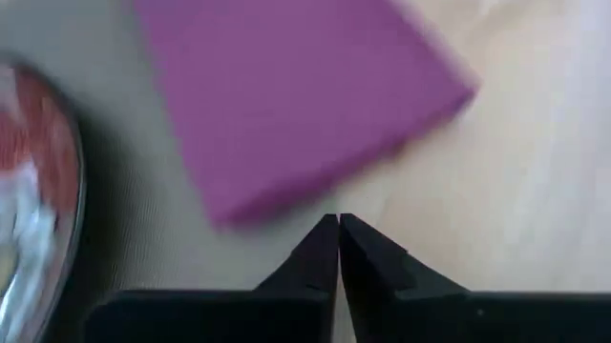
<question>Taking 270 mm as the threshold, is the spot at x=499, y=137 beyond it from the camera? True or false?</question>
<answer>false</answer>
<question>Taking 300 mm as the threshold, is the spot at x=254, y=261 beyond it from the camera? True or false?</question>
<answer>false</answer>
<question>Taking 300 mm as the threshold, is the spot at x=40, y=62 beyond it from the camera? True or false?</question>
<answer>false</answer>
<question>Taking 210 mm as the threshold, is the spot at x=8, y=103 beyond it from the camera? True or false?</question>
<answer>false</answer>
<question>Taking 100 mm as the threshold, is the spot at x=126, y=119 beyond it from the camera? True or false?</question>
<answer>true</answer>
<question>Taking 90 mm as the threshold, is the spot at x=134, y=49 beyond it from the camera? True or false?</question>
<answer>true</answer>
